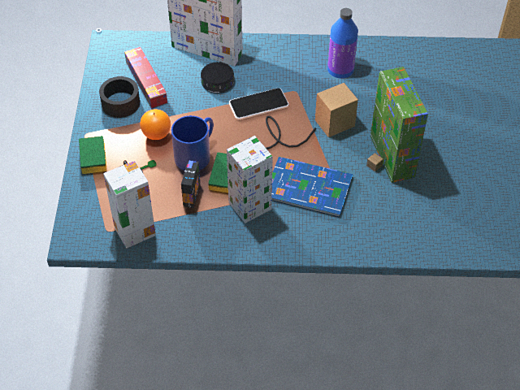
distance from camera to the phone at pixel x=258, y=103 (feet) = 7.9
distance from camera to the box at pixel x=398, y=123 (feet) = 6.9
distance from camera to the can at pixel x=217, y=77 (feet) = 7.9
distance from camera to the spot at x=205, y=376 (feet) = 9.0
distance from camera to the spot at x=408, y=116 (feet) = 6.8
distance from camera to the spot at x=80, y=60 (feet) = 11.6
